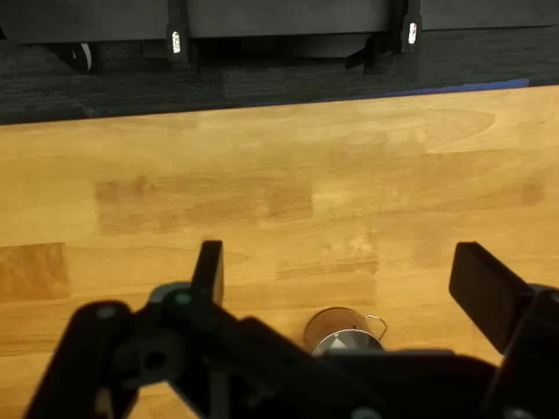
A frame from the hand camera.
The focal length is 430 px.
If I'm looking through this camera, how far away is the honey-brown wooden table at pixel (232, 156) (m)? 0.520 m
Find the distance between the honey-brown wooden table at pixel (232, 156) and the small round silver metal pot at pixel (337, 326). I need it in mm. 248 mm
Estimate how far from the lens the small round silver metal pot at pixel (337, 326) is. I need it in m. 0.537 m
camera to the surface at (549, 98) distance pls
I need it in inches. 20.8 in
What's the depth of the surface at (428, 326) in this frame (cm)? 59.0 cm
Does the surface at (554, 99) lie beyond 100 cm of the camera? no
